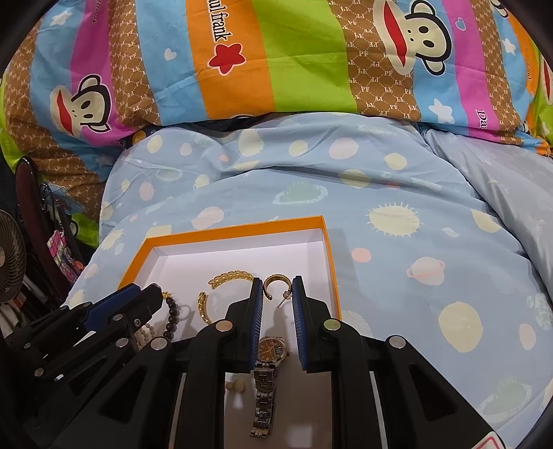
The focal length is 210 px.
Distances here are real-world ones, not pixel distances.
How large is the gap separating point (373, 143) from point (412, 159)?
0.065 meters

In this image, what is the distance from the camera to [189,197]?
31.5cm

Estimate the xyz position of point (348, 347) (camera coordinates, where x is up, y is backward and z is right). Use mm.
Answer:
(-41, -65, 25)

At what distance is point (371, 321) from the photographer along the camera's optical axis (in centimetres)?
14.0

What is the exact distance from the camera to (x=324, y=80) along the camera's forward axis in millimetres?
313

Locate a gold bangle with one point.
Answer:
[230,278]

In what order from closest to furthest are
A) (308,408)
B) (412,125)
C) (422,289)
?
(308,408)
(422,289)
(412,125)

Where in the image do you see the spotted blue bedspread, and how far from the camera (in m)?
(415, 242), 0.187 m

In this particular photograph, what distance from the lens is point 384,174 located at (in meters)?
0.254

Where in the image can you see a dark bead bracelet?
(172, 313)

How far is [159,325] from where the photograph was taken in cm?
16.4

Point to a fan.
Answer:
[10,256]

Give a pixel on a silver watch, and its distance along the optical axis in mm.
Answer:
[268,373], 115 mm

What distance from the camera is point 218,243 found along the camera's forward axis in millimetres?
219

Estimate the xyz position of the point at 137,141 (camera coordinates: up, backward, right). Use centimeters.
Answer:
(22.3, -40.8, -34.6)

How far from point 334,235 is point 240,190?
0.150 metres

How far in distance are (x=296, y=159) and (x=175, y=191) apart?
0.260 metres

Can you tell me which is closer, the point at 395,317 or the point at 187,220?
the point at 395,317

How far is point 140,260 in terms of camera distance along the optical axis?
8.20 inches

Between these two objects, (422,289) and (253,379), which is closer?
(253,379)

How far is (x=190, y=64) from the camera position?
28.9 centimetres

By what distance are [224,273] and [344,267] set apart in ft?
0.361
